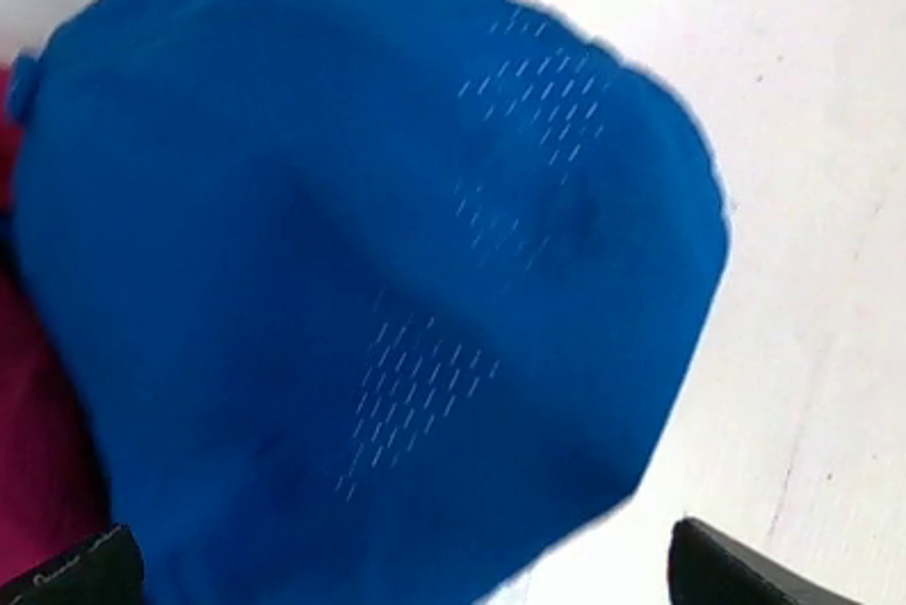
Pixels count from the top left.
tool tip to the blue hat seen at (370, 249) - 2 in
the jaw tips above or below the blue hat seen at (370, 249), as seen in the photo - below
